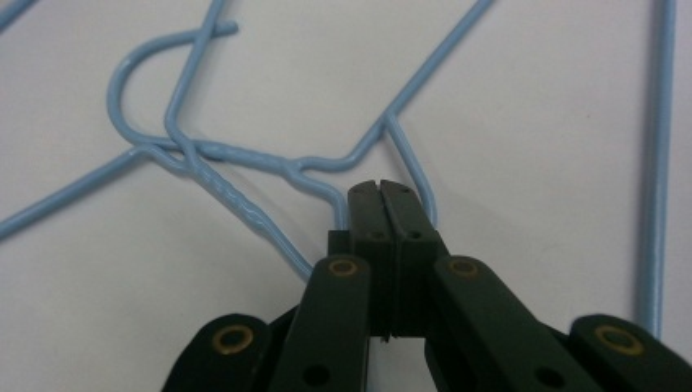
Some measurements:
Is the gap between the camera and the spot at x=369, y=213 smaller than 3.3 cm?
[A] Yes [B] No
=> [B]
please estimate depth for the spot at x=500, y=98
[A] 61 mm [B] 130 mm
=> [B]
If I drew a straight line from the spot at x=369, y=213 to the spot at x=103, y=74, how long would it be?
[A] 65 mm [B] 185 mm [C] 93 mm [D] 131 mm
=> [D]
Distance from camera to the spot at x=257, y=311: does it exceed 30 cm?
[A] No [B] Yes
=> [A]
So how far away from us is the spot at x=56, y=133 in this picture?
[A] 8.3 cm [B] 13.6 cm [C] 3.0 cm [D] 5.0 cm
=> [B]
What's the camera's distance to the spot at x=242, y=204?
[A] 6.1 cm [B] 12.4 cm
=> [B]
